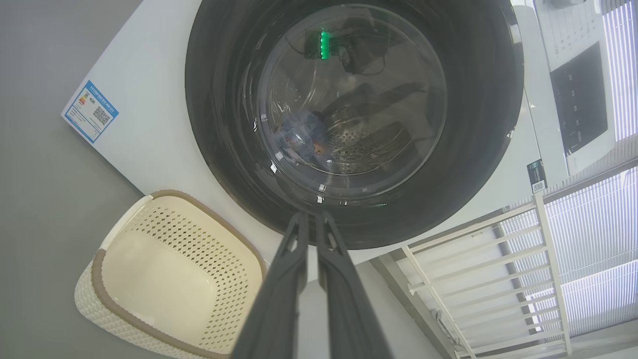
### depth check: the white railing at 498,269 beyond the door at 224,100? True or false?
True.

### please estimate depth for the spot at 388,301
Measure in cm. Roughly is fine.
148

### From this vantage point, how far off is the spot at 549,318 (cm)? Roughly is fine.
161

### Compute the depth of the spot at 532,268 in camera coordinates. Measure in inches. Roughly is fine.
56

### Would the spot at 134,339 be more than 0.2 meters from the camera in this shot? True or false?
True.

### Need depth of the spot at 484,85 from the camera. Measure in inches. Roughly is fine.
13

